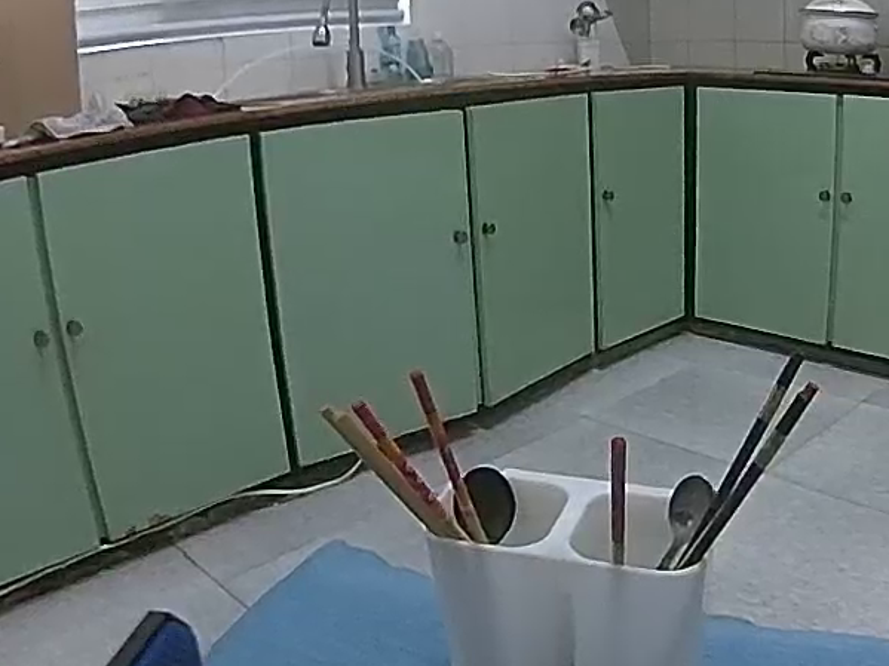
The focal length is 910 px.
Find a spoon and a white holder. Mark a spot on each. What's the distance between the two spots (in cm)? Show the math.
Spoon: at (695, 493), depth ≈ 48.0 cm
White holder: at (538, 605), depth ≈ 46.9 cm
Difference across the image ≈ 10.2 cm
Depth difference = 48.0 − 46.9 = 1.1 cm
Total distance = √(difference across the image² + depth difference²) = √(10.2² + 1.1²) = 10.3 cm
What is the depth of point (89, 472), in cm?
145.9
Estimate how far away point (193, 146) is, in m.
1.493
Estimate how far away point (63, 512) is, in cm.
143.2
